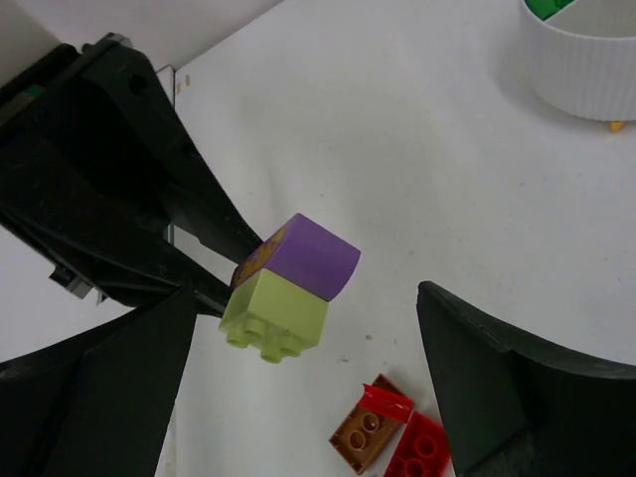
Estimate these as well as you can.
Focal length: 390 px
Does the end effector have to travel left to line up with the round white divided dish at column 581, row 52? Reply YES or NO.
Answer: NO
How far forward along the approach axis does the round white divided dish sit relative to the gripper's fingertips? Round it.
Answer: around 17 centimetres
